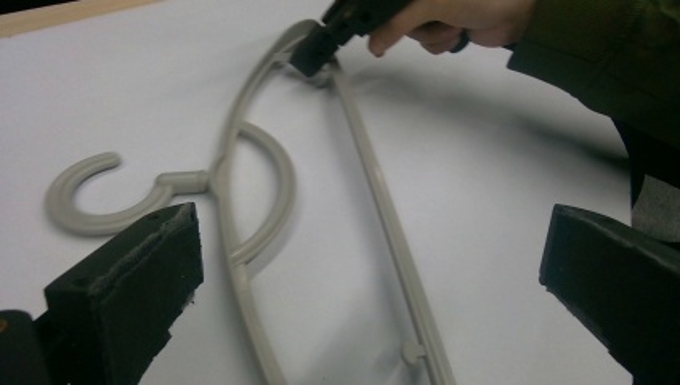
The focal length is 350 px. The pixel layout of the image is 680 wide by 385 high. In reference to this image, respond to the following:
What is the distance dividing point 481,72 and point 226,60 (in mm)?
280

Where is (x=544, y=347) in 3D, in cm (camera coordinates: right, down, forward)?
(10.9, 8.2, 18.2)

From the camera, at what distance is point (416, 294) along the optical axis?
18.6 centimetres

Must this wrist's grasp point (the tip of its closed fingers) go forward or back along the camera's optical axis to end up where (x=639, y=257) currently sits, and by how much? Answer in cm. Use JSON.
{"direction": "back", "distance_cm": 4.6}

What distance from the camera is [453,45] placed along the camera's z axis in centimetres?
29.5

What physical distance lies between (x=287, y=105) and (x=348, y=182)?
3.83 inches

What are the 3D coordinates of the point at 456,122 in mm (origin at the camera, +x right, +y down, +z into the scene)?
(108, -63, 318)

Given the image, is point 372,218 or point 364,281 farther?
point 372,218

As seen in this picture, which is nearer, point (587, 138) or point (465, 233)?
point (465, 233)

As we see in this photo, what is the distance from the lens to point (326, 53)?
0.933 ft

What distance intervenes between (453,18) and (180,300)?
263mm

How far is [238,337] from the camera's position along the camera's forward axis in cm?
16.0

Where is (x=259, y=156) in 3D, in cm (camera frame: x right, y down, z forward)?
(-5.6, -2.5, 24.5)

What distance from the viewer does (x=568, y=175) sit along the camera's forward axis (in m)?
0.292

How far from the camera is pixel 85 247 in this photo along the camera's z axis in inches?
7.02

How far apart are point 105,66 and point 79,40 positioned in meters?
0.051

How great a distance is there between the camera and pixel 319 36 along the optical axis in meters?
0.276

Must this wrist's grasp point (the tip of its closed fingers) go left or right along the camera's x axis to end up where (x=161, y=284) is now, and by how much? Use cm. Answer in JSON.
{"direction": "left", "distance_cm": 4.6}

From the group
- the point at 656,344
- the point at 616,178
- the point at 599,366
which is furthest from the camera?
the point at 616,178

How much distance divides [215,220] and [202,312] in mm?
56

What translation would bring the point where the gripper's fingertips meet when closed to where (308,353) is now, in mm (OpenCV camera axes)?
(-24, 68, 48)

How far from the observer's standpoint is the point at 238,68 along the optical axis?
0.320m

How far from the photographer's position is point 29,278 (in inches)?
6.43

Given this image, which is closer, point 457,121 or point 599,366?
point 599,366

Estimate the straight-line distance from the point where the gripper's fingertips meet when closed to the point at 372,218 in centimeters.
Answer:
11.1

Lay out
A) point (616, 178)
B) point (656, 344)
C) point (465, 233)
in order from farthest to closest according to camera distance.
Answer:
point (616, 178) → point (465, 233) → point (656, 344)

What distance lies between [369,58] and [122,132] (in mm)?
252
